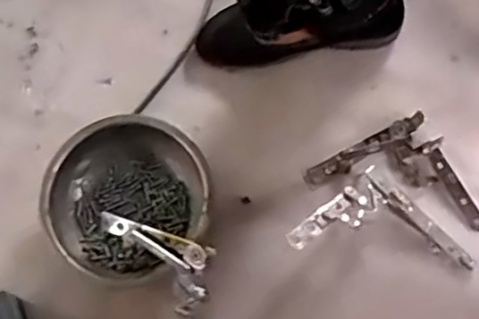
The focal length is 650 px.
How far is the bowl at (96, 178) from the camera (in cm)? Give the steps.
Edge pixels: (39, 198), (211, 198)
Physical size ≈ 18.9 cm
Size in the image = 211 - 39 = 172 px
Depth = focal length · physical size / size in the image = 650 · 18.9 / 172 = 71.4 cm
